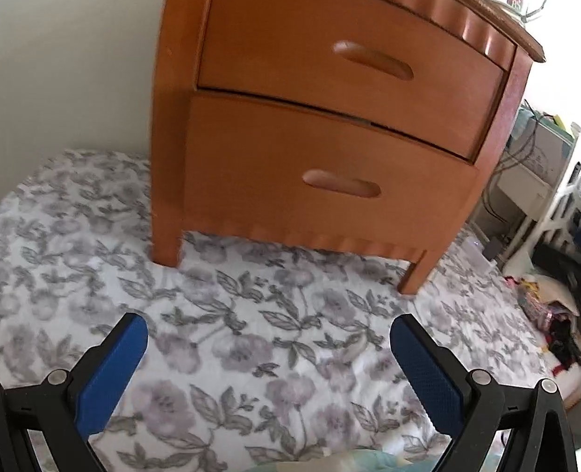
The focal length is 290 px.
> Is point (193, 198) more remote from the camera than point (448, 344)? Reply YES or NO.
NO.
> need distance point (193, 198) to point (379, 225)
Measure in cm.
25.4
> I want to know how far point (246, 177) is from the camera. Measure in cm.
33.1
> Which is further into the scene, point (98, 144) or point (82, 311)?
point (98, 144)
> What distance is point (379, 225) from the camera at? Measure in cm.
39.3
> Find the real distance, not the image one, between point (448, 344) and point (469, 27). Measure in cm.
50.5
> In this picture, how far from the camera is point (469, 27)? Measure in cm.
24.0
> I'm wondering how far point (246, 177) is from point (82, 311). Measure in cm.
29.8
